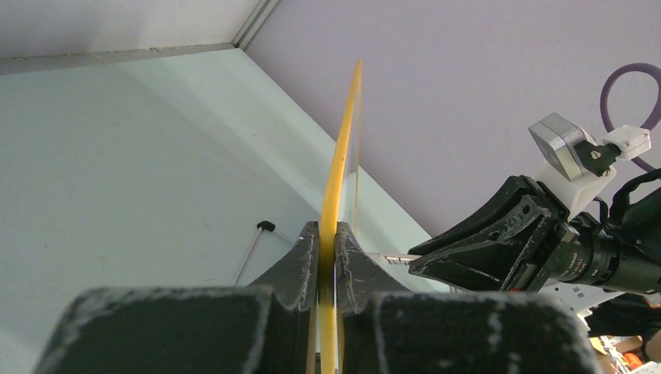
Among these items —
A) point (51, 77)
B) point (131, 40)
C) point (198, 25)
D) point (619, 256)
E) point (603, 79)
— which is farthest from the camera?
point (603, 79)

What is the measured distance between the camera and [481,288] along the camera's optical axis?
307 millimetres

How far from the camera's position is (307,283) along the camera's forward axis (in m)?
0.081

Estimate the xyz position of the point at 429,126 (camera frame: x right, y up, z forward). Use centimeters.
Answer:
(23.2, 14.6, 80.3)

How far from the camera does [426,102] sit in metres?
0.781

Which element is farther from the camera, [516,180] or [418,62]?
[418,62]

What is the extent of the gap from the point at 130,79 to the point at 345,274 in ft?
1.590

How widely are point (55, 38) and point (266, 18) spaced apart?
47.5 centimetres

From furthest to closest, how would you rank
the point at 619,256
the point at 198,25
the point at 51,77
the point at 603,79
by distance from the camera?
the point at 603,79 → the point at 198,25 → the point at 51,77 → the point at 619,256

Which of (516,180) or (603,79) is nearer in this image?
(516,180)

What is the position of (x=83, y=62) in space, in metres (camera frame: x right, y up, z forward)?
(-0.311, 0.155, 0.413)

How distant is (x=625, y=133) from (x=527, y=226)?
3.71 inches

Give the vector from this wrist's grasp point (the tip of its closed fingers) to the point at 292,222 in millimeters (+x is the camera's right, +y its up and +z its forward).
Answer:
(-57, -32, 341)

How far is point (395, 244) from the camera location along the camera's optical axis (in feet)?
2.222

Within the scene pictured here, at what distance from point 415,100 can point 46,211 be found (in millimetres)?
703

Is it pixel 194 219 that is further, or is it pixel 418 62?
pixel 418 62

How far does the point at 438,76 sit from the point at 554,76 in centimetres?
24.0

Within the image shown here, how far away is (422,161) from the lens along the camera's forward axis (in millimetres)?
842

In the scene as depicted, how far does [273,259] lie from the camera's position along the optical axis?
416 mm

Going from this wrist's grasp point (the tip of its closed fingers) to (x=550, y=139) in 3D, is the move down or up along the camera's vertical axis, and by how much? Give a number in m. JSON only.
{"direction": "up", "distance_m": 0.055}

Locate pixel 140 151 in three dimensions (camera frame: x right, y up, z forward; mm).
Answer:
(-220, 41, 382)

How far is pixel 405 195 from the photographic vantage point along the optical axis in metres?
0.887

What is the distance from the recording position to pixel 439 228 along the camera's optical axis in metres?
0.905

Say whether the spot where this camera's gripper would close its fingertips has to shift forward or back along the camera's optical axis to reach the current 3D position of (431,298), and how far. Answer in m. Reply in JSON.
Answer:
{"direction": "back", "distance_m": 0.116}

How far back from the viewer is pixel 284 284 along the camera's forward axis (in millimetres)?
80

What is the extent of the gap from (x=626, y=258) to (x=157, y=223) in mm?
424

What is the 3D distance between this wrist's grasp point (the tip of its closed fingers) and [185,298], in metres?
0.117
